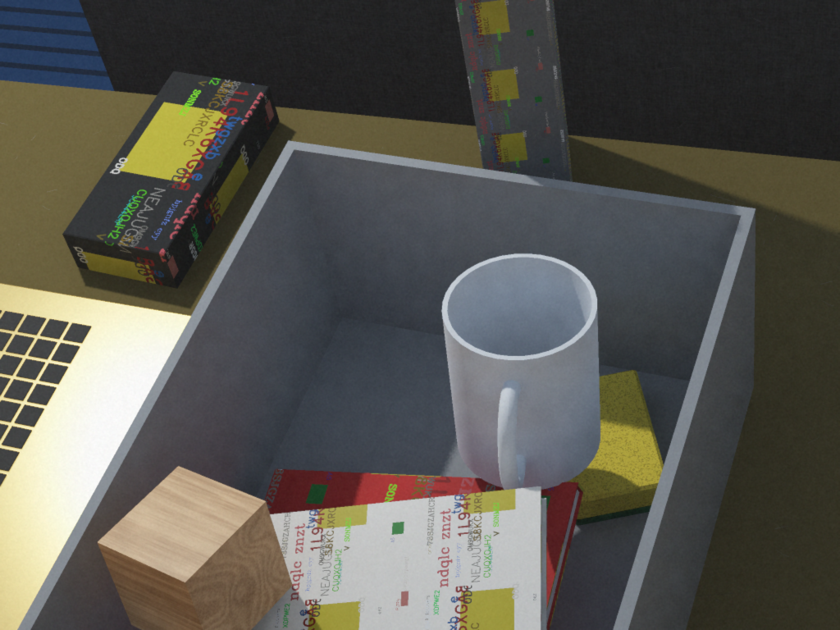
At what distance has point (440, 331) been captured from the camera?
1128mm

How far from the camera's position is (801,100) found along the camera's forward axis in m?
1.471

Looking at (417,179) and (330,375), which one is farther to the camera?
(330,375)

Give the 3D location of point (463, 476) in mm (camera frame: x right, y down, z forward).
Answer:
(29, 105, 1051)

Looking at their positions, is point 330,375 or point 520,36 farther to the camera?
point 330,375

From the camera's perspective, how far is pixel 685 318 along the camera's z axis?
3.365ft

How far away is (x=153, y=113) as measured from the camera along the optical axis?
50.19 inches

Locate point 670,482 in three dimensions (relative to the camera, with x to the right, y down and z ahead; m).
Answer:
(0.128, 0.086, 0.826)

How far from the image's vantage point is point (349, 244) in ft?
3.563

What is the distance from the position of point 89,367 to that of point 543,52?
41.3 centimetres

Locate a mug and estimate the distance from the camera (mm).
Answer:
[527,386], 877 mm

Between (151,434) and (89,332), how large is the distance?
0.277 meters

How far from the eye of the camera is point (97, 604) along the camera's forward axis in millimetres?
888

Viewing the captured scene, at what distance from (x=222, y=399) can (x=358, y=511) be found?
0.488ft

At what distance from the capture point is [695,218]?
95.2 centimetres

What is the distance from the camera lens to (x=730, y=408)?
980 mm

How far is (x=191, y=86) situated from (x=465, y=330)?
0.449 m

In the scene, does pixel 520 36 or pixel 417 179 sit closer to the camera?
pixel 520 36

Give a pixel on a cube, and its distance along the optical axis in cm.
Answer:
(196, 557), 81.0 cm
